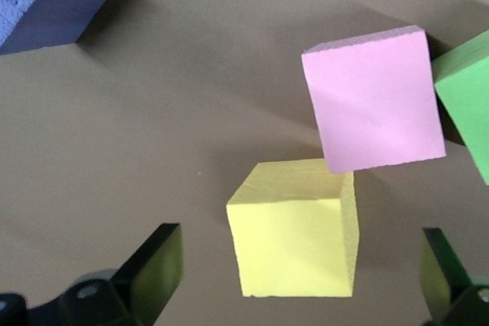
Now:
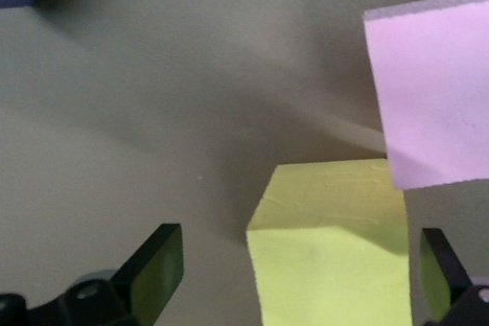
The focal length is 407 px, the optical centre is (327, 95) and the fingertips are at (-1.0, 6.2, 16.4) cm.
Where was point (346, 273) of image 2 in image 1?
[299, 238]
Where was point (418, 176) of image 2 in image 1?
[345, 163]
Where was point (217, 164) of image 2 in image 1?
[212, 162]
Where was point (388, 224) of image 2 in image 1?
[328, 200]
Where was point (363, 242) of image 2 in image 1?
[310, 214]
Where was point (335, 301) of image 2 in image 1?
[293, 260]
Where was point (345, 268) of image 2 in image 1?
[298, 234]
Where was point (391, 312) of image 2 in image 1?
[334, 269]
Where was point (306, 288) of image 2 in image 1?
[271, 250]
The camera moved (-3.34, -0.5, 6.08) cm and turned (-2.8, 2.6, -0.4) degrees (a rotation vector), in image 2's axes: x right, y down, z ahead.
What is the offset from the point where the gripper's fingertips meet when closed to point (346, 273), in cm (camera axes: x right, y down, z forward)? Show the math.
In image 1: (299, 238)
Lens distortion: small
Without the rotation = (299, 238) rotated by (2.8, -2.6, 0.4) degrees = (280, 216)
Disparity in x = 280 − 346 = -66 px
Pixels from centre = 280 − 327 = -47 px
Depth = (focal length × move right − pixels from centre × move ahead) / disparity = (407 × (-3.34) − (-47) × 6.08) / (-66) = (-1359.38 − (-285.76)) / (-66) = -1073.62 / (-66) = 16.3 cm
Right of the camera = (x − centre x) × depth / focal length = (346 − 327) × 16.3 / 407 = 0.8 cm
Down from the camera = (y − centre y) × depth / focal length = (273 − 95) × 16.3 / 407 = 7.1 cm
From the fingertips = (right, down, depth) − fingertips = (0.8, 7.1, 16.3) − (-1.0, 6.2, 16.4) = (1.8, 0.9, -0.1) cm
Between the fingers? yes
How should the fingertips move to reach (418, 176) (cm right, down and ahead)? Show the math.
In image 1: (345, 163)
Lens distortion: small
Without the rotation = (345, 163) rotated by (2.8, -2.6, 0.4) degrees = (326, 143)
Disparity in x = 326 − 418 = -92 px
Pixels from centre = 326 − 327 = -1 px
Depth = (focal length × move right − pixels from centre × move ahead) / disparity = (407 × (-3.34) − (-1) × 6.08) / (-92) = (-1359.38 − (-6.08)) / (-92) = -1353.3 / (-92) = 14.7 cm
Right of the camera = (x − centre x) × depth / focal length = (418 − 327) × 14.7 / 407 = 3.3 cm
Down from the camera = (y − centre y) × depth / focal length = (176 − 95) × 14.7 / 407 = 2.9 cm
From the fingertips = (right, down, depth) − fingertips = (3.3, 2.9, 14.7) − (-1.0, 6.2, 16.4) = (4.3, -3.3, -1.7) cm
Between the fingers? no
